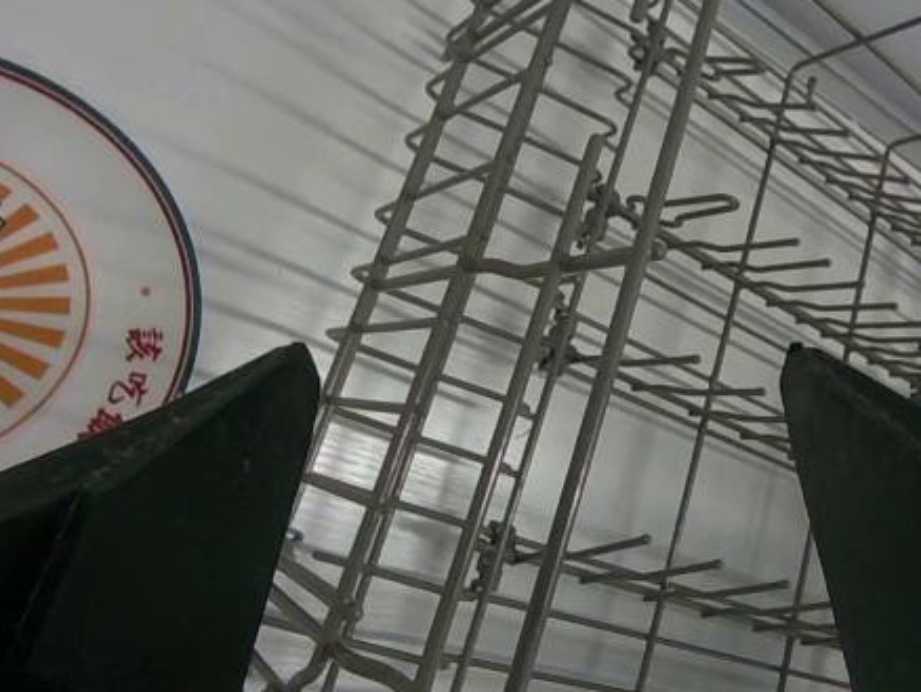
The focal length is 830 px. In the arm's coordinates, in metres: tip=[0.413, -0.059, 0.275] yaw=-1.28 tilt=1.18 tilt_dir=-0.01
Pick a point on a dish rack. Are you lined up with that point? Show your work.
Dish rack: at (665, 186)
Spot straight below the gripper: (216, 412)
Gap right in the picture ~ 0.055 m
Gap up in the picture ~ 0.051 m
Picture right, in the arm's axes = (cos(yaw), sin(yaw)) = (cos(-1.28), sin(-1.28)) = (0.287, -0.958)
Picture up, in the arm's axes = (-sin(yaw), cos(yaw)) = (0.958, 0.287)
Move = gap right * picture right + gap up * picture up = 0.055 * (0.287, -0.958) + 0.051 * (0.958, 0.287) = (0.065, -0.038) m
Target = tip + move = (0.413, -0.059) + (0.065, -0.038) = (0.478, -0.097) m
Length of the move = sqrt(0.065**2 + (-0.038)**2) = 0.075 m
Lined up (within 0.02 m)? 0.075 >= 0.02, so no
